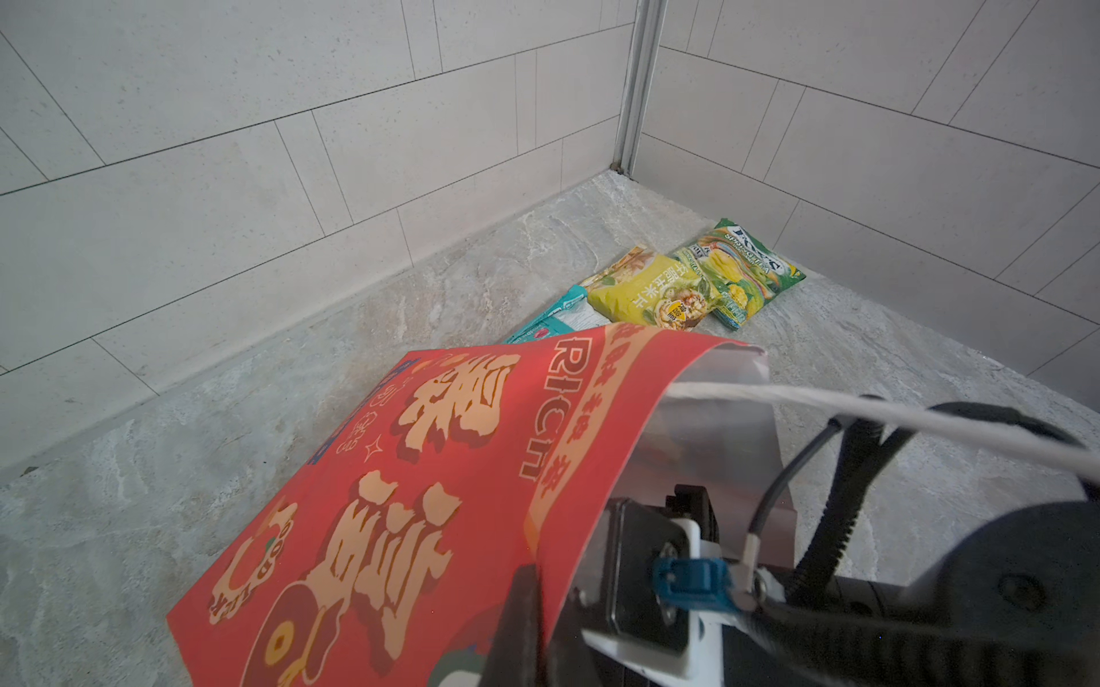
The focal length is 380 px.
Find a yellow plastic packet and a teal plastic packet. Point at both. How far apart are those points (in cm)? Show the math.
Yellow plastic packet: at (651, 289), depth ≈ 47.6 cm
Teal plastic packet: at (570, 316), depth ≈ 46.9 cm
Difference across the image ≈ 10.5 cm
Depth difference = 47.6 - 46.9 = 0.7 cm
Straight-line distance = sqrt(difference across the image^2 + depth difference^2) = sqrt(10.5^2 + 0.7^2) = 10.5 cm
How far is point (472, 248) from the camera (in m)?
0.550
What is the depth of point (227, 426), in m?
0.378
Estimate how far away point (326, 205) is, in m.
0.447
